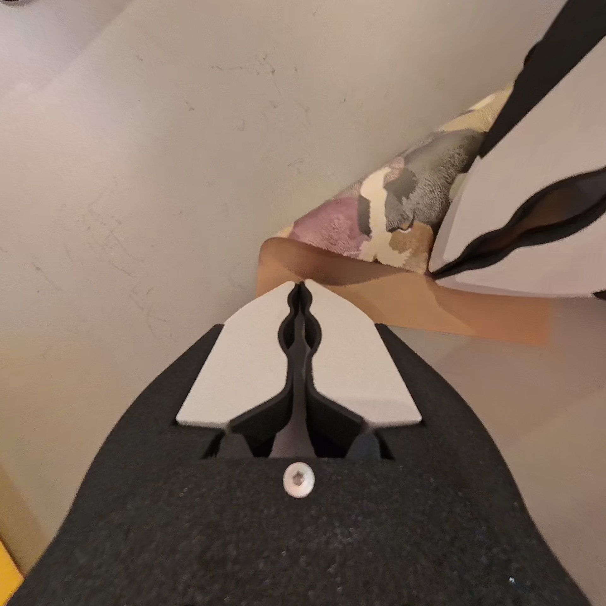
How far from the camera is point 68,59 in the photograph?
17.7cm

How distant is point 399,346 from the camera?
0.09m

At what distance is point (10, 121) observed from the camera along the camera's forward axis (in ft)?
0.59

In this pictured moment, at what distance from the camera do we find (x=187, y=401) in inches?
2.67

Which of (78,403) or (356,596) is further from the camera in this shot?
(78,403)

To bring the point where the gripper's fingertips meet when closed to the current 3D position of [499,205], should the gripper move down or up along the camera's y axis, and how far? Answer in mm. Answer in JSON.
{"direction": "up", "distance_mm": 26}

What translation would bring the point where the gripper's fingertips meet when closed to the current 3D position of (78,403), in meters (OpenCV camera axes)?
(-0.136, 0.071, 0.012)

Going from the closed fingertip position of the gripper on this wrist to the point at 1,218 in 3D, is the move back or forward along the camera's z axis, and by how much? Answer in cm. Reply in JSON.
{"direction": "forward", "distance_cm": 2.9}

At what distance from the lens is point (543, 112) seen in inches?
2.93

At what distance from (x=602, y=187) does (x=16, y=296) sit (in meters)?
0.35

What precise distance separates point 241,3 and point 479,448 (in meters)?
0.27

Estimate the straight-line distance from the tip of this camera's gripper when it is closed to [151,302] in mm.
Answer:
93

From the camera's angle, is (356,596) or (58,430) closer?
(356,596)

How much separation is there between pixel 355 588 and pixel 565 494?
154 mm

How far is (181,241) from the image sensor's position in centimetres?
15.7

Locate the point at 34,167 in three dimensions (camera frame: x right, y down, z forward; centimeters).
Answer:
(-18.3, -9.2, 17.3)

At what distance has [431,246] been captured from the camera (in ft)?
0.43

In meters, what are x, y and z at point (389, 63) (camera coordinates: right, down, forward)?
(0.051, -0.142, 0.151)

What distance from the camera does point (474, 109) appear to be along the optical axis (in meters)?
0.11

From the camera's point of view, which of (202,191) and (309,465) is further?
(202,191)

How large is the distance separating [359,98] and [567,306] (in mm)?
161

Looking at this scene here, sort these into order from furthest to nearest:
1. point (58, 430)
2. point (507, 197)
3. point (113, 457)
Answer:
point (58, 430) → point (507, 197) → point (113, 457)

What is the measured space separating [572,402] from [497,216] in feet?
0.35

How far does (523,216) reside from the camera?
0.10 meters

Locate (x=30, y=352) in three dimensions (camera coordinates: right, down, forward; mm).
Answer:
(-173, 32, 162)

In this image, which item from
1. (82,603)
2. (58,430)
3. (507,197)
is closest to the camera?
(82,603)
